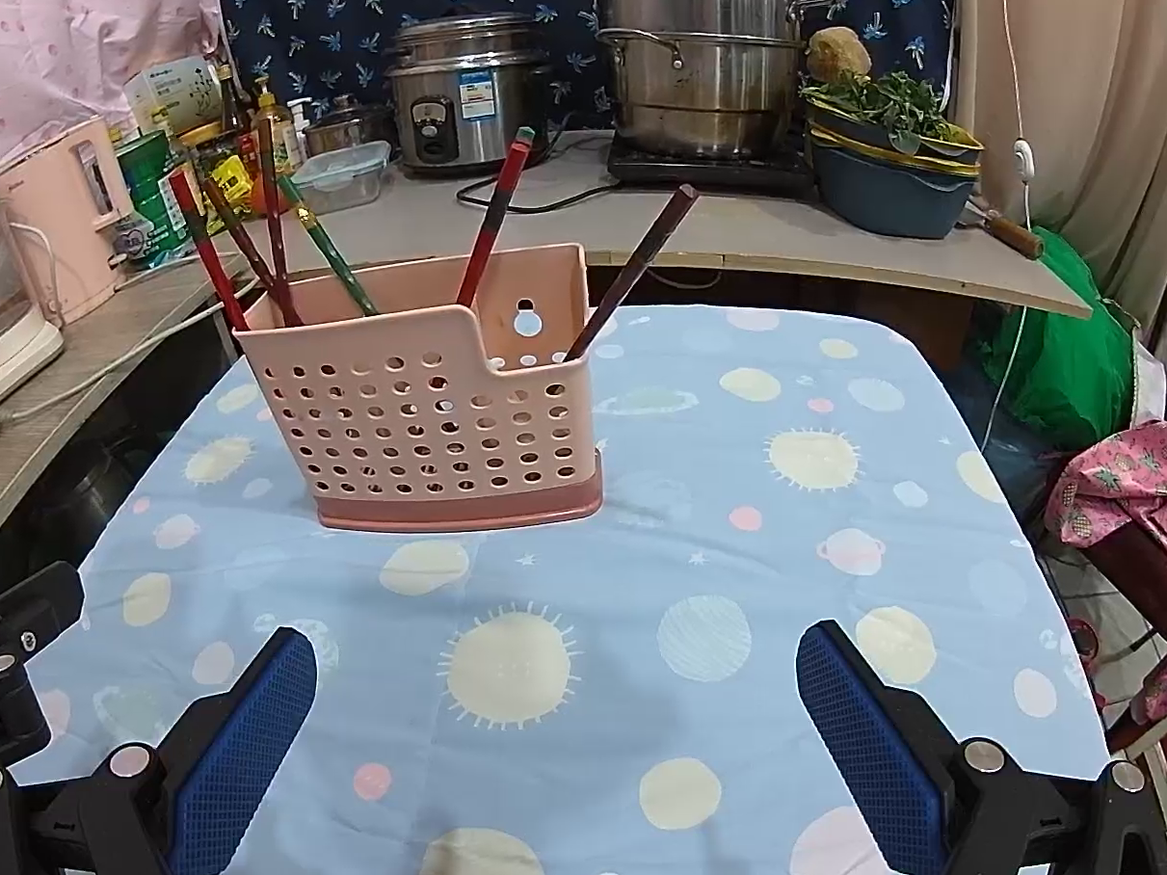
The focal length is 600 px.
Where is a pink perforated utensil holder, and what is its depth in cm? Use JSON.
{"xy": [434, 413], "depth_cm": 30.3}
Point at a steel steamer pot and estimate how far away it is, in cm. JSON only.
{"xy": [701, 13], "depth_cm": 55.5}
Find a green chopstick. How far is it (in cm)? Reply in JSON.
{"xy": [358, 296], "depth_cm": 31.6}
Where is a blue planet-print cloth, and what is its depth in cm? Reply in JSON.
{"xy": [556, 826], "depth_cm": 22.2}
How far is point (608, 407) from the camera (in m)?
0.433
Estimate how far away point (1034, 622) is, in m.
0.256
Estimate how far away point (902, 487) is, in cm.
34.6
